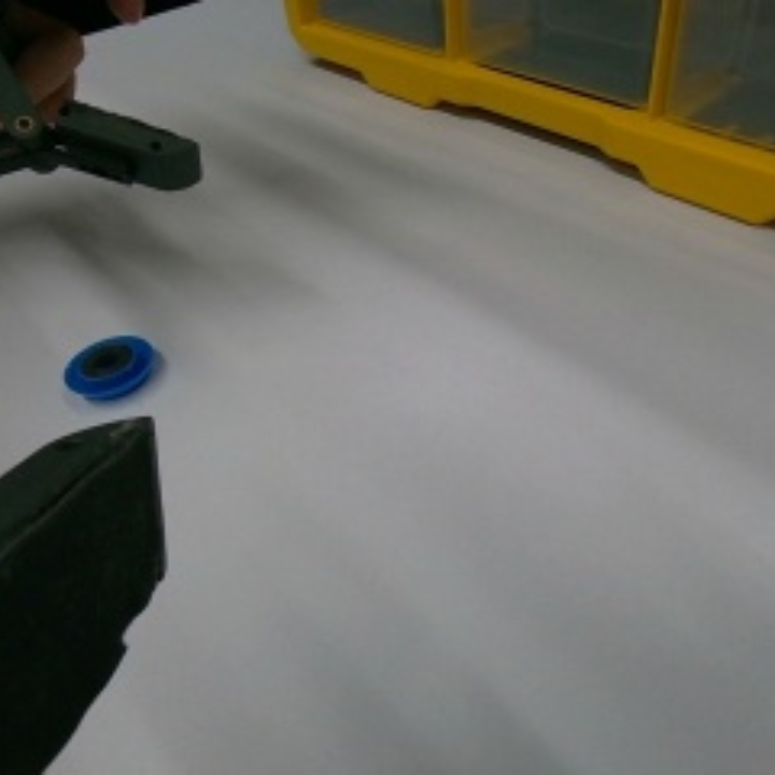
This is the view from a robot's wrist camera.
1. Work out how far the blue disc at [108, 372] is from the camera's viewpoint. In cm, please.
About 23.2 cm.
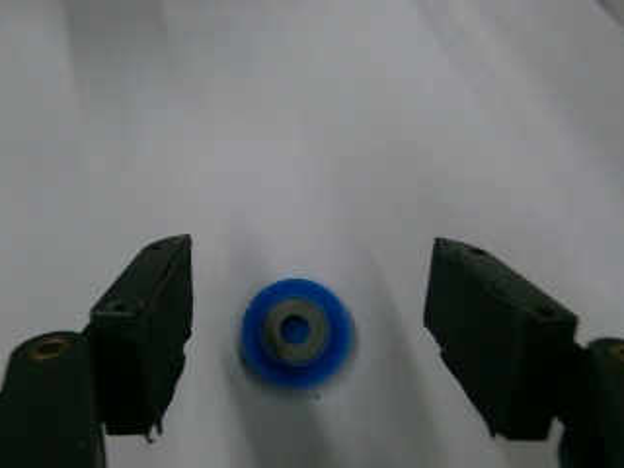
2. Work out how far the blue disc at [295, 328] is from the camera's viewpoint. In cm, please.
About 11.8 cm.
